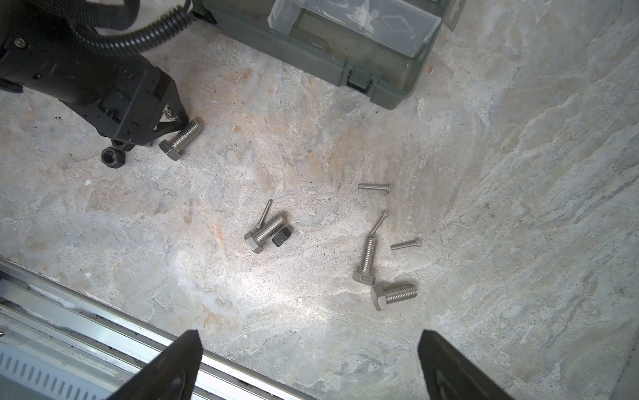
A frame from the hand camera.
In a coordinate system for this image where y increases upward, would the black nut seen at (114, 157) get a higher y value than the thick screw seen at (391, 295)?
Yes.

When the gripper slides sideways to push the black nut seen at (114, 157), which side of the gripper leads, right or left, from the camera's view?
Left.

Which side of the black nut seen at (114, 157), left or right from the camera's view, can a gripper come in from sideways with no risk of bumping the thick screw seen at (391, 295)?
Left.

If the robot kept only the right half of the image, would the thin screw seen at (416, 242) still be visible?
Yes.

